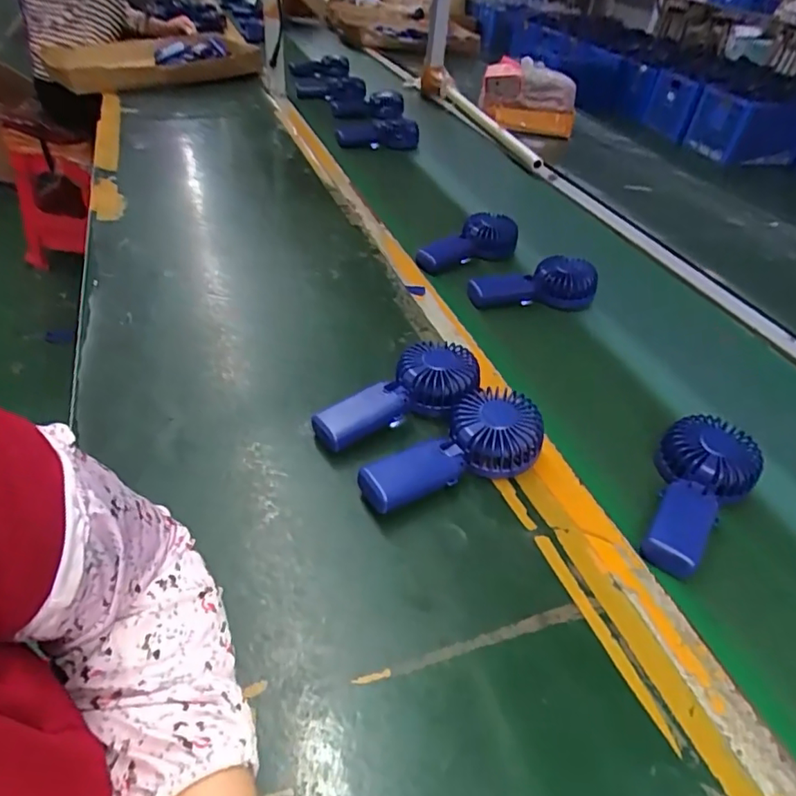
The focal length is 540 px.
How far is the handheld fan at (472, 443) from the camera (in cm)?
49.6
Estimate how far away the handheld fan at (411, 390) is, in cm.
54.6
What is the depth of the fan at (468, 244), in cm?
82.0
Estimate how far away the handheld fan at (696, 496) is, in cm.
49.1
